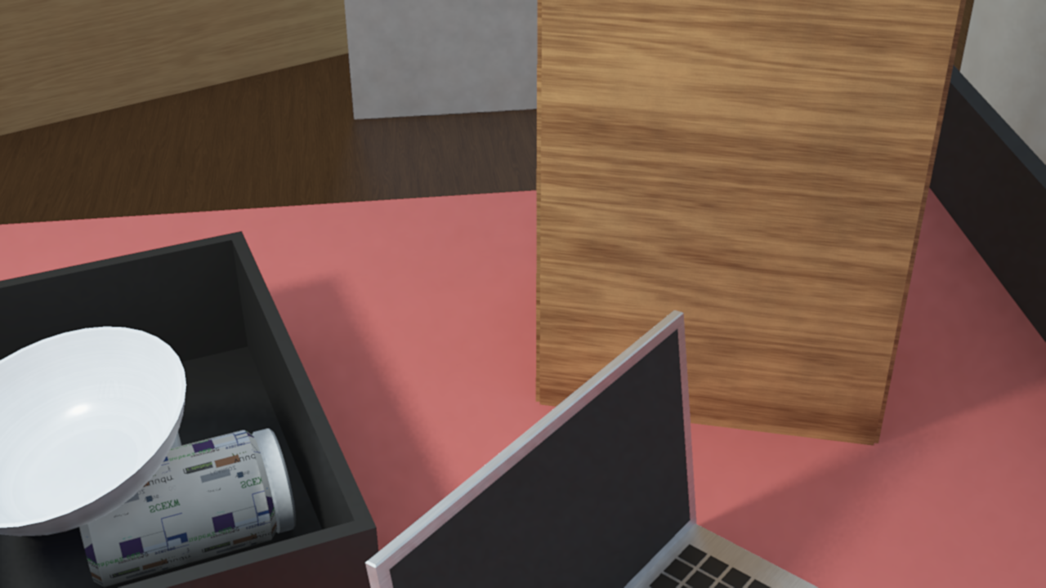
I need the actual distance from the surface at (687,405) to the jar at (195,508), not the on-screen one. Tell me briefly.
roughly 14.3 inches
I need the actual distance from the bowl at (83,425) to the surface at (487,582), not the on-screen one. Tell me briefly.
roughly 14.1 inches
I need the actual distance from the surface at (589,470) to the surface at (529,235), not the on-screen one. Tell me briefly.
roughly 21.3 inches
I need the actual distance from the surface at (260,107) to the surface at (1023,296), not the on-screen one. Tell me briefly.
roughly 98.9 inches
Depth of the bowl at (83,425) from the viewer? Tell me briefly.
I'd estimate 38.9 inches.
